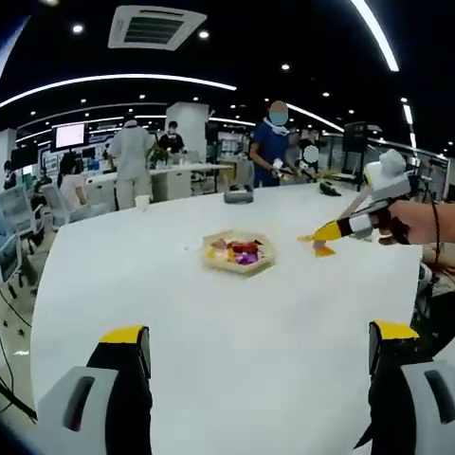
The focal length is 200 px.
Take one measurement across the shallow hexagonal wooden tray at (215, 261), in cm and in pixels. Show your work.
True span ≈ 20.3 cm
Opposite edges: (203, 245), (275, 258)
Span in pixels = √((275 - 203)² + (258 - 245)²) = 73 px
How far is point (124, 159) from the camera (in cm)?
180.5
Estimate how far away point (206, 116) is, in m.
5.261
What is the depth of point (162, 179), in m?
2.677
